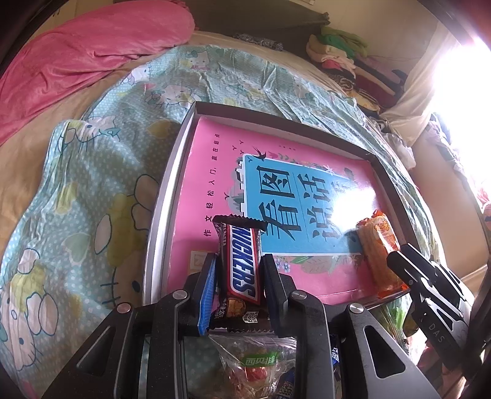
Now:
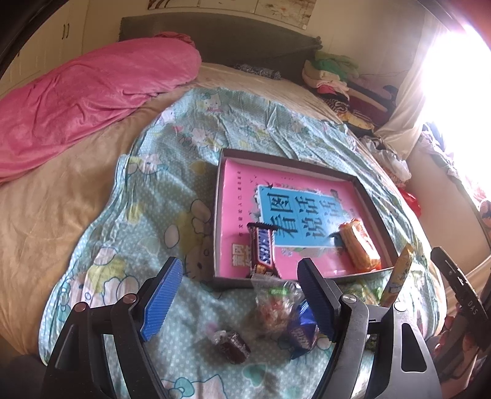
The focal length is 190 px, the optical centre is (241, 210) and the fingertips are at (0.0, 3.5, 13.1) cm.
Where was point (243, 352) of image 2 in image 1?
out of view
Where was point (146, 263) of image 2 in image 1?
[63, 279]
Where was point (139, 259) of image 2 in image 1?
[58, 270]
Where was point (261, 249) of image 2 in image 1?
[238, 267]
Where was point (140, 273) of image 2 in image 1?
[56, 292]
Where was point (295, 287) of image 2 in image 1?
[288, 353]
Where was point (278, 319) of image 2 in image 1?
[255, 398]
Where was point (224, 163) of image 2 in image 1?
[196, 122]
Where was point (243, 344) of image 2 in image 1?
out of view
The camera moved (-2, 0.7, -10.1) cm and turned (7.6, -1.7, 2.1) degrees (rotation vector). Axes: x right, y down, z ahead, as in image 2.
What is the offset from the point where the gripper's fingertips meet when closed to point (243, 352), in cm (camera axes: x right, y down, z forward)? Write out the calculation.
Match in image 1: out of view, so can't triangulate
Depth ≈ 13.8 cm
Right of the camera ≈ 0.2 cm
Down from the camera ≈ 13.0 cm
From the fingertips = (right, down, depth) - fingertips = (0.2, 13.0, 13.8) - (0.0, 3.5, 13.1) = (0.2, 9.5, 0.7) cm
Is that point where the fingertips would close? no
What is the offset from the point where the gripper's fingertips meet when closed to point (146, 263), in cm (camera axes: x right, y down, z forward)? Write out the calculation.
Match in image 1: (63, 279)
Lens distortion: too large to triangulate
Depth ≈ 18.0 cm
Right of the camera ≈ -10.3 cm
Down from the camera ≈ 5.7 cm
From the fingertips = (right, down, depth) - fingertips = (-10.3, 5.7, 18.0) - (0.0, 3.5, 13.1) = (-10.3, 2.2, 4.9) cm
Is that point where the fingertips would close? no
